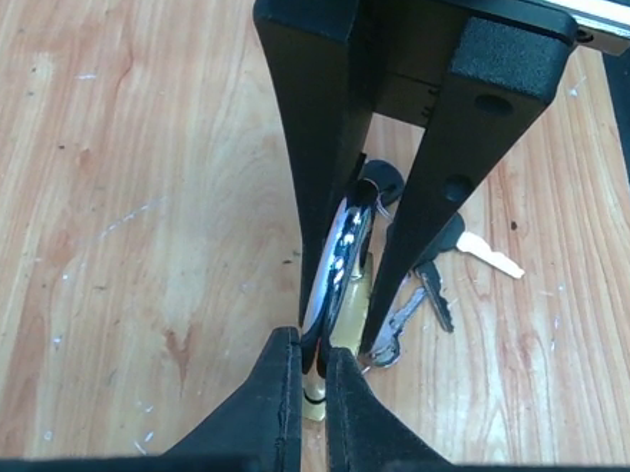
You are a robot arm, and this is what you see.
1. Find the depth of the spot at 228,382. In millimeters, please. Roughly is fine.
249
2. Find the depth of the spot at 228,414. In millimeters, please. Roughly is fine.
97
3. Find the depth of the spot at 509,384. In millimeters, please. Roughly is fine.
247
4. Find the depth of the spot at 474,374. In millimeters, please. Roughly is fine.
249
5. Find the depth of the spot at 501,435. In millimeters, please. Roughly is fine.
237
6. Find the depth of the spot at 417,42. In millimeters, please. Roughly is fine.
142
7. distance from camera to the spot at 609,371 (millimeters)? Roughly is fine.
248
